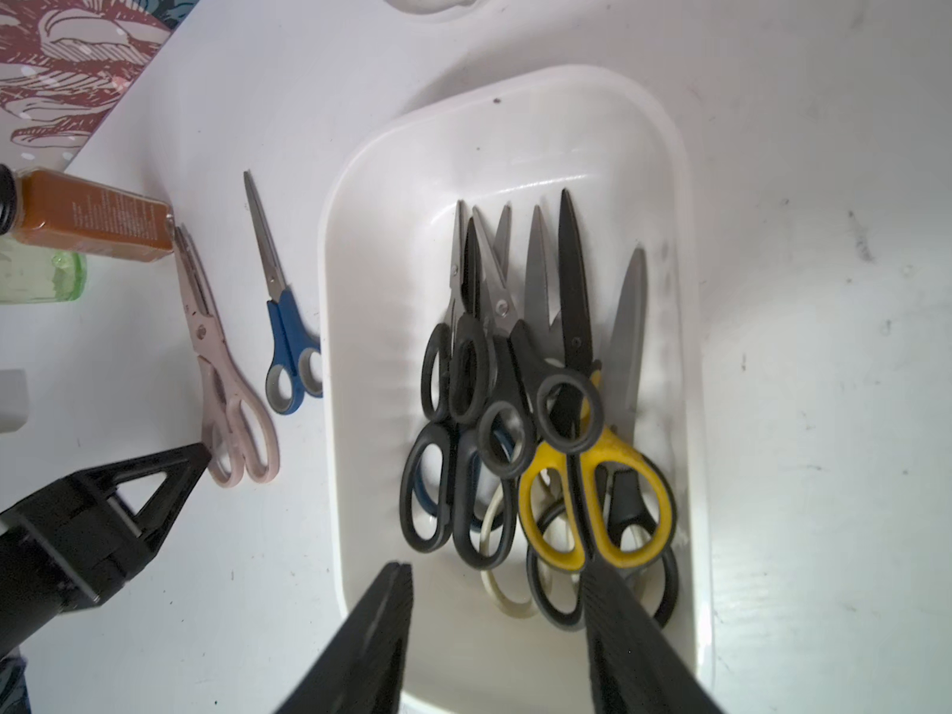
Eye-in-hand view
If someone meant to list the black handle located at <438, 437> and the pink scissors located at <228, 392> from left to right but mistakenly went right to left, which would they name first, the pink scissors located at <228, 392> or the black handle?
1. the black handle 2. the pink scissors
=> 1.
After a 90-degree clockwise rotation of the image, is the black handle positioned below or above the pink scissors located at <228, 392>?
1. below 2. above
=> 1.
